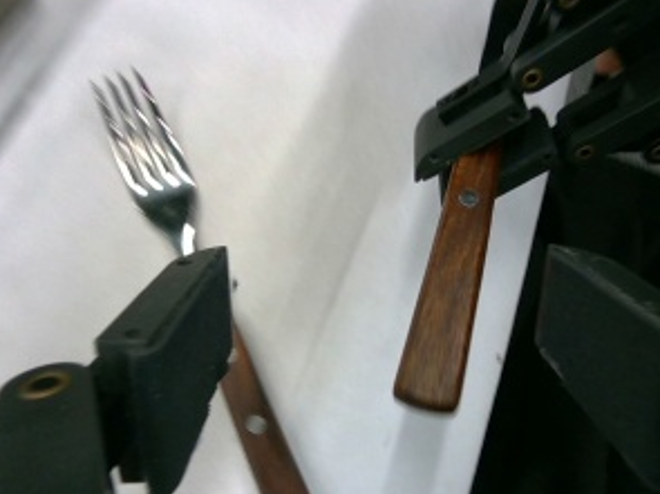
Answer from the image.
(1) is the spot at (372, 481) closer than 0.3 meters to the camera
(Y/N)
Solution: Y.
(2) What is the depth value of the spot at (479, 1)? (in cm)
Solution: About 24.7 centimeters.
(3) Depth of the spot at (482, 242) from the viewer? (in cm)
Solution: It's about 13.6 centimeters away.
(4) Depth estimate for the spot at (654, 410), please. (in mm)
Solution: Maybe 68 millimeters.
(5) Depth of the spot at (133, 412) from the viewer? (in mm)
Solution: I'd say 67 millimeters.
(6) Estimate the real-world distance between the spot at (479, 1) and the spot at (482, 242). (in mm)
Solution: Somewhere around 172 millimeters.
